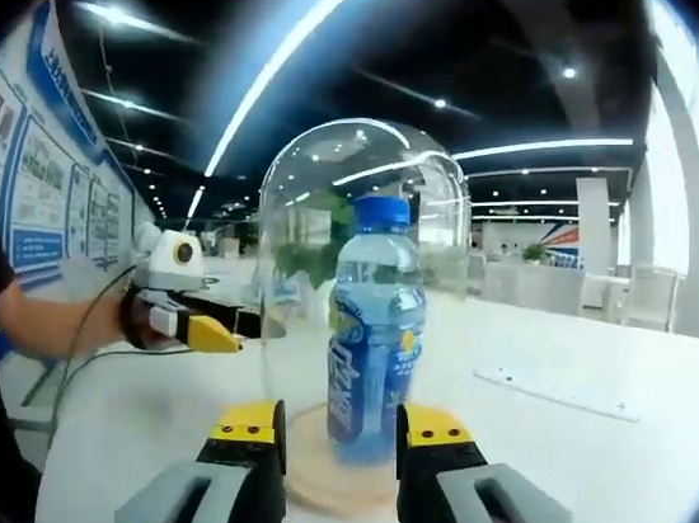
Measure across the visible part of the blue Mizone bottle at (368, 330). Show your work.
True span ≈ 5.8 cm
Edges: (334, 328), (421, 334)
Span in pixels = √((421 - 334)² + (334 - 328)²) = 87 px
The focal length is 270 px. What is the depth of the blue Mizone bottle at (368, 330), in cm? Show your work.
Distance from the camera = focal length × true span / span in pixels = 270 × 5.8 / 87 = 18.0 cm
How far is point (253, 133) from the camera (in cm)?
352.6
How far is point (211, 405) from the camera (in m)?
0.270
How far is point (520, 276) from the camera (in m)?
0.914
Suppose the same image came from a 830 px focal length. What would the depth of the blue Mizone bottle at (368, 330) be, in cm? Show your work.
Distance from the camera = focal length × true span / span in pixels = 830 × 5.8 / 87 = 55.3 cm
